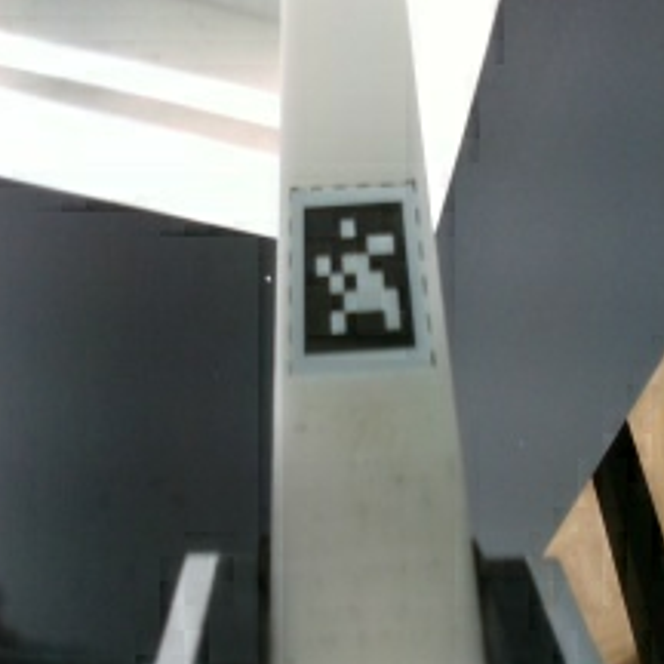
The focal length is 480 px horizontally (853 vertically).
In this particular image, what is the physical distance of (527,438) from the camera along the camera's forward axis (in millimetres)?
285

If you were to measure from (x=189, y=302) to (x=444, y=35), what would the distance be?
13.7cm

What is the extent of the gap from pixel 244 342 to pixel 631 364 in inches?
8.05

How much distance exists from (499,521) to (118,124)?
269 mm

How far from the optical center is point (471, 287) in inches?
9.07

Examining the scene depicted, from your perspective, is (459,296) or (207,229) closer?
(207,229)

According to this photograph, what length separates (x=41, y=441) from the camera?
269 millimetres

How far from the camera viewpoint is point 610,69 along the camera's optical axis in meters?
0.184

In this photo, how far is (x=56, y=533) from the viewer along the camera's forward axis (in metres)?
0.311

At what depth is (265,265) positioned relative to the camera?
0.220 metres

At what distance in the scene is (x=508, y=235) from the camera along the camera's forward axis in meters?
0.218

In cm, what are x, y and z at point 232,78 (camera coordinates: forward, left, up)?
(15.8, 3.2, 4.6)

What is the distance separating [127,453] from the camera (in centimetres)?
27.7

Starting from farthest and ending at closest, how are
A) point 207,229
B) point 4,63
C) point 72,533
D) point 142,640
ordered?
point 142,640 > point 72,533 > point 207,229 > point 4,63

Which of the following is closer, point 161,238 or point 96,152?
point 96,152

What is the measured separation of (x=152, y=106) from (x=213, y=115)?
19 mm

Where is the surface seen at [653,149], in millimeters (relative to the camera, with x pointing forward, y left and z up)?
(200, -133, 43)

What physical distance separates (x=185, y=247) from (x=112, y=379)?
69mm

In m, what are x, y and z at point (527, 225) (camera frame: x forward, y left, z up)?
(0.216, -0.087, 0.027)

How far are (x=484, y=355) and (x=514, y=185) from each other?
0.062 m

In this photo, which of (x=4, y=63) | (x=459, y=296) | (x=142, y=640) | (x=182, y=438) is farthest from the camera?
(x=142, y=640)

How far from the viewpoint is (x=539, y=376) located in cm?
26.1

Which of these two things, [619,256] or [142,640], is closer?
[619,256]
